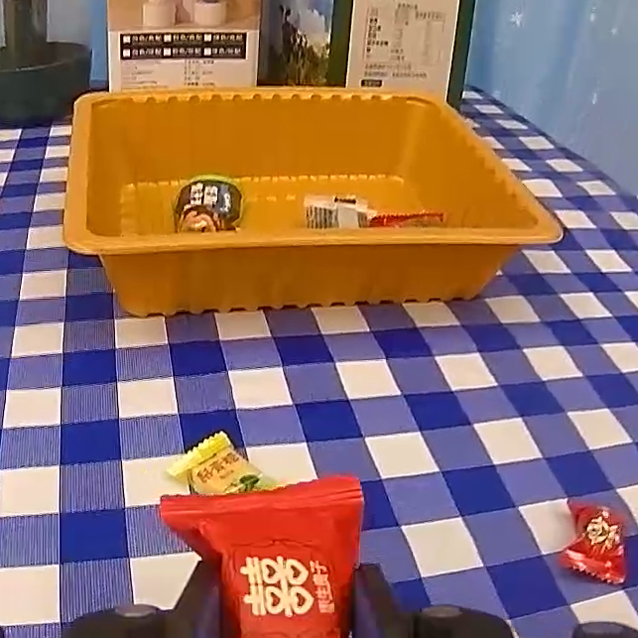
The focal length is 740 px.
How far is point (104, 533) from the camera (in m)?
0.291
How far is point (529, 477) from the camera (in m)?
0.333
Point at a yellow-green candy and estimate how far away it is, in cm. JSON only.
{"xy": [214, 466], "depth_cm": 30.8}
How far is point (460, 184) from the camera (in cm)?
48.4
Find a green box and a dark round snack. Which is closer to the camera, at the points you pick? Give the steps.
Green box: at (403, 15), depth ≈ 53.5 cm
Dark round snack: at (206, 206), depth ≈ 46.4 cm
Depths: 46.4 < 53.5
Closer to the camera: dark round snack
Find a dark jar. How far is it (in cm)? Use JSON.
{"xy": [26, 40], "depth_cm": 59.9}
